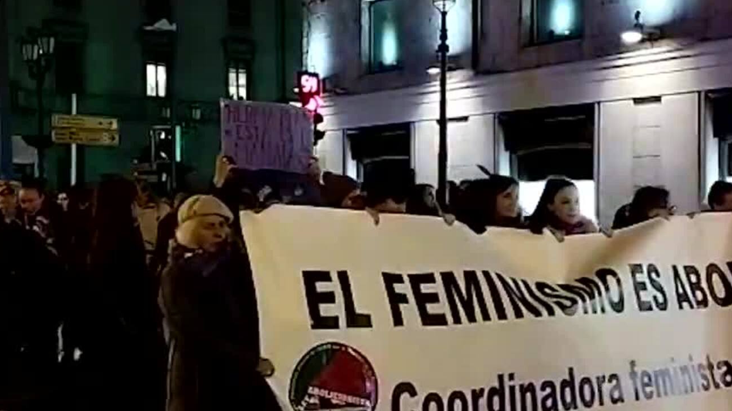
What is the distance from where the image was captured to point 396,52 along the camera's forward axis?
23.6 m

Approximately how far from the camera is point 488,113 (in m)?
21.4

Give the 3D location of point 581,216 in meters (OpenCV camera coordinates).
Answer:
(1.43, 0.07, 8.36)

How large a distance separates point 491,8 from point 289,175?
1349 centimetres

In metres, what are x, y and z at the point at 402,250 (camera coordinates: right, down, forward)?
(0.15, 0.19, 5.22)

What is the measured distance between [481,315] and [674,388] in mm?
1185

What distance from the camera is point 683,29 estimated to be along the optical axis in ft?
59.0

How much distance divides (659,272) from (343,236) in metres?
1.80

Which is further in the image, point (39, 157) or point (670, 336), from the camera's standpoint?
point (39, 157)

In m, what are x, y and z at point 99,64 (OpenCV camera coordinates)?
(-11.04, -5.86, 51.41)

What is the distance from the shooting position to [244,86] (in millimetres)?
55046

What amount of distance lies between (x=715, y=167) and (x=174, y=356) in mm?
13672

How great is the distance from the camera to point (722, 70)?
17465 millimetres

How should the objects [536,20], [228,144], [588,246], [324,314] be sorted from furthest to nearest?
[536,20]
[228,144]
[588,246]
[324,314]

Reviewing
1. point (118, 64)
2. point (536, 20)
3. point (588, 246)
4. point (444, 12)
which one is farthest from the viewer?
point (118, 64)

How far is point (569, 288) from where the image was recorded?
5.68 m

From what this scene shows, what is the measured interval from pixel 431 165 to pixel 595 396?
1709 centimetres

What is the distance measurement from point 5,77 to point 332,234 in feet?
67.6

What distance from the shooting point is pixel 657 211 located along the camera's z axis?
786 centimetres

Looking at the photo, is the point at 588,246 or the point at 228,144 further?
the point at 228,144

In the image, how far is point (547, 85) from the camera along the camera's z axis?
20.2m

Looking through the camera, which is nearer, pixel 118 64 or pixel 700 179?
pixel 700 179

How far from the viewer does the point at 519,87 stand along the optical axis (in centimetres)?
2076
